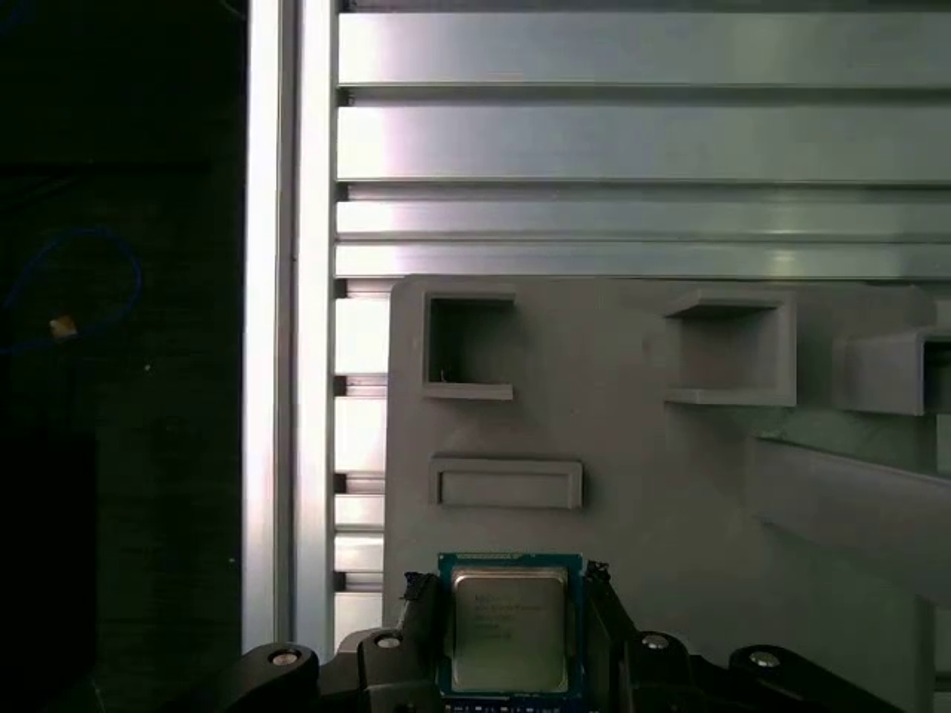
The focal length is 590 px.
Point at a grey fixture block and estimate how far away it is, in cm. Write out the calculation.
Position in the image: (893, 372)
Opposite edges: (893, 333), (893, 413)
Apparent size = 413 - 333 = 80 px
Real size ≈ 2.8 cm
Depth = focal length * real size / apparent size = 590 * 2.8 / 80 = 20.6 cm
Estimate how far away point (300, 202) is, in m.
0.24
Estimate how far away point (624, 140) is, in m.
0.24
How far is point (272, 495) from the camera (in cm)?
23.8
